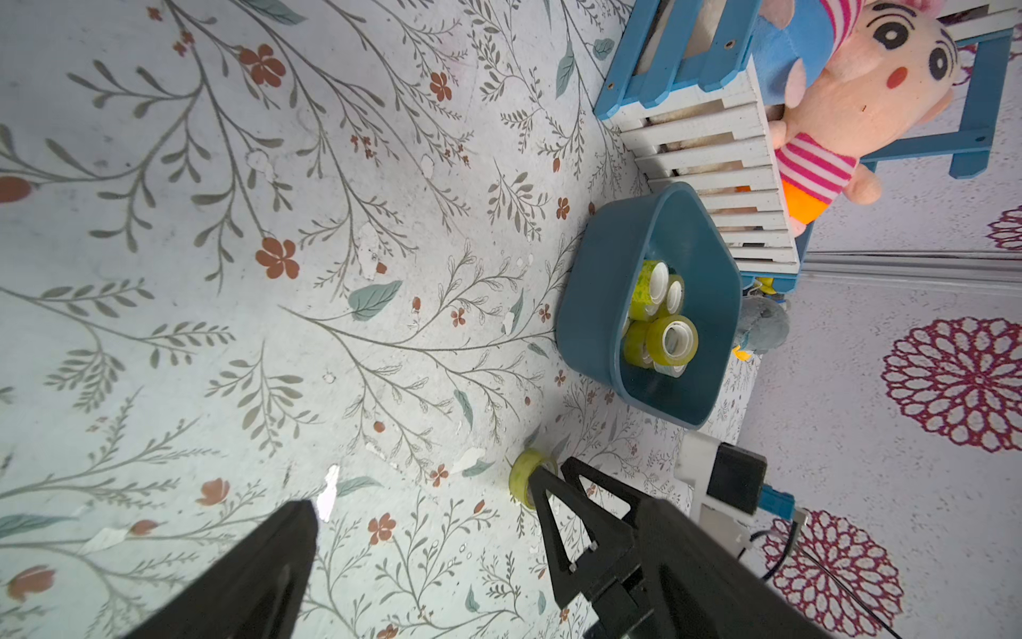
Starting at the middle of the photo, does the path to the teal storage box at (672,227) head away from or towards the right border?
Towards.
Sliding a ruler held flat across the picture from its top edge downward, which of the tape at (672,338) or the small plush at (881,87) does the ruler reach first?
The small plush.
If you stood in front of the camera, facing it, which way, right or left, would you turn your head to look straight at the teal storage box at (672,227)?
Left.
If the photo were rotated 180 degrees, would the tape at (672,338) be to the left or right of the small plush at (881,87)?
Right.
